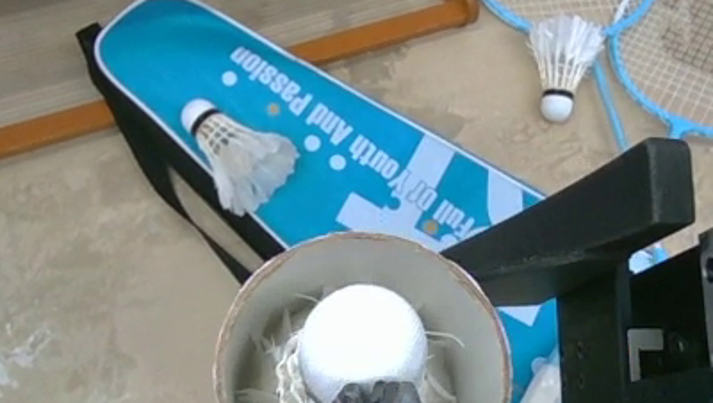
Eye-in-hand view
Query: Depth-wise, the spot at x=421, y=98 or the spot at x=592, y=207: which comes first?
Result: spot at x=592, y=207
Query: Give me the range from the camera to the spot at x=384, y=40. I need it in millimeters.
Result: 657
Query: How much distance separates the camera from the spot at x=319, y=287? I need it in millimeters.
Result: 184
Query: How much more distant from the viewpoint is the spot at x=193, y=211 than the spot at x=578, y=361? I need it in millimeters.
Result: 359
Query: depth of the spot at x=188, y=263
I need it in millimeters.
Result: 583
